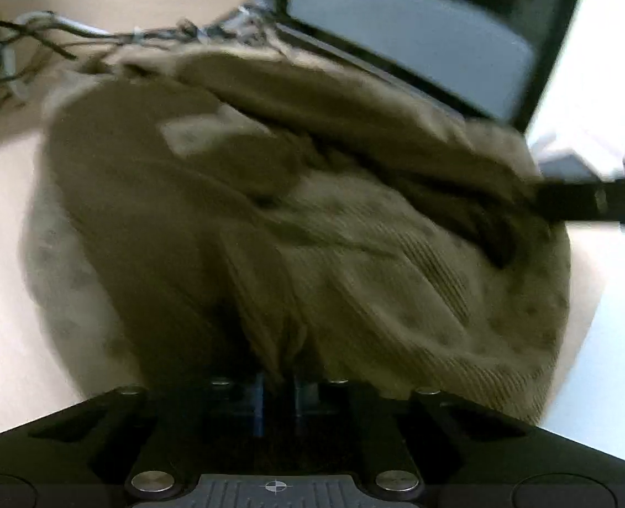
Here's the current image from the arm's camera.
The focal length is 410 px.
Question: Compared to the spot at pixel x=219, y=149, how much farther from the lens is the spot at pixel x=545, y=76?
Answer: I'd say 5.5 centimetres.

Question: Compared to the spot at pixel x=348, y=480, how much farther from the lens is the spot at pixel x=299, y=180?
Answer: I'd say 18.1 centimetres.

Question: Compared to the spot at pixel x=415, y=373, how much farther from the lens is the spot at pixel x=304, y=175?
Answer: I'd say 8.0 centimetres.

Question: What distance is the spot at pixel x=373, y=122 from the camera at?
Answer: Around 27.2 centimetres.

Question: The spot at pixel x=373, y=122 is how far from the spot at pixel x=545, y=76?
Answer: Best guess: 17.0 centimetres.

